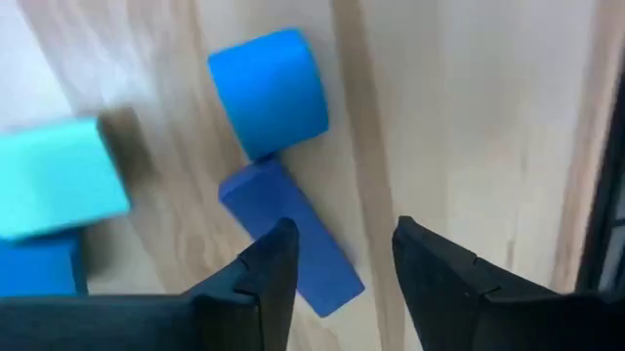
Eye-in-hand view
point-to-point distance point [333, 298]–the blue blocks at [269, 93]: 9.9 centimeters
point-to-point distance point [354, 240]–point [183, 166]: 8.1 centimeters
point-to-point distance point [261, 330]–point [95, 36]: 9.5 centimeters
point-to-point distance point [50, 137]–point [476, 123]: 15.5 centimeters
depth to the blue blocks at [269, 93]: 9.6 centimeters
